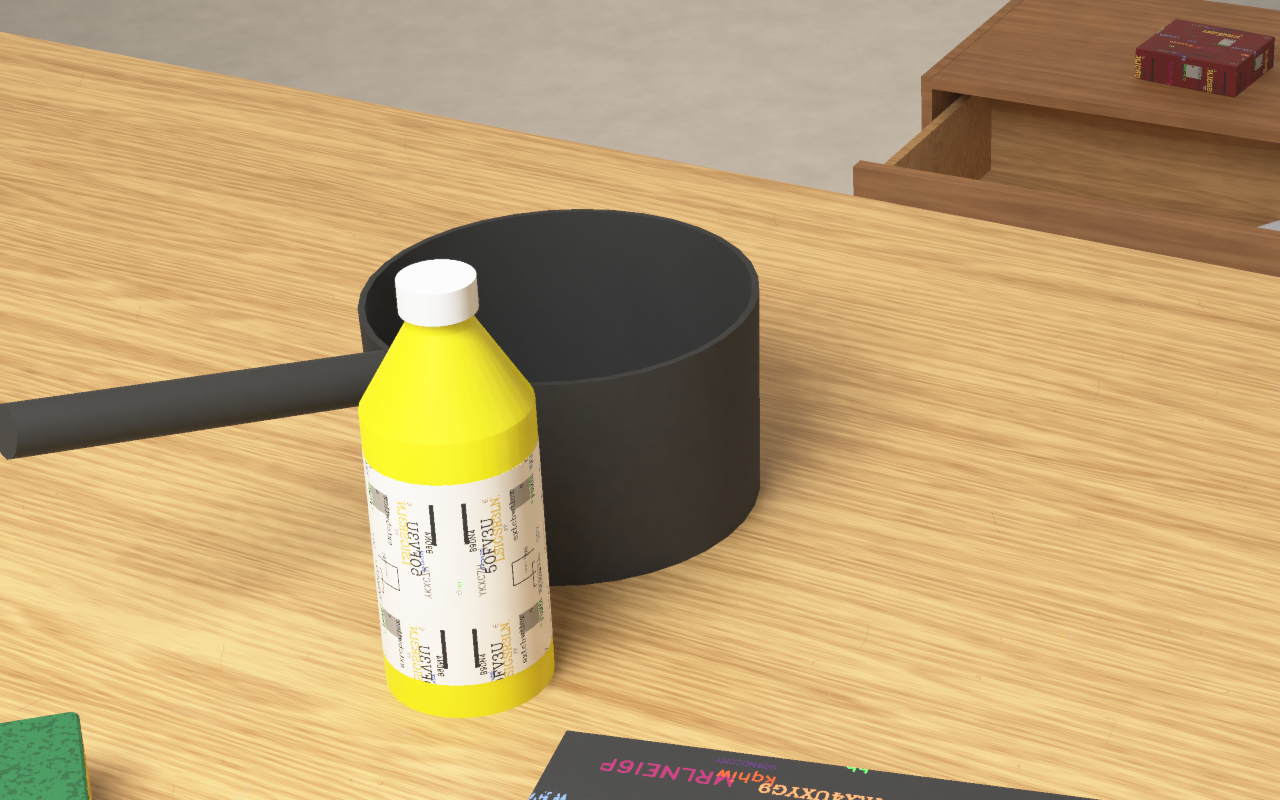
Prompt: depth check: the bottle located at [455, 507] vs the pot located at [556, 318], which is farther
Response: pot

Prompt: Which is farther from the spot the photo was taken from, the point at [917, 76] or the point at [612, 438]?
Response: point at [917, 76]

Prompt: How far back from the lens is the point at [902, 107]? Use centimeters. No need to be exact. Leave out the unit.
Response: 382

Prompt: What distance separates the point at [572, 629] from the camera? Use centimeters. No need to be exact. Leave out the unit.
Response: 122

Prompt: Give me the depth of the point at [1161, 481]. Use centimeters. No need to be exact. Leave out the unit.
Response: 130

Prompt: How far does the point at [1059, 21] lie from the point of view of this shot? Use centimeters. No need to be exact. Leave out the unit.
Response: 247

Prompt: Where along the depth axis is the point at [836, 797], counting from the camera? Use centimeters. No need to be exact. Leave out the unit.
Response: 100

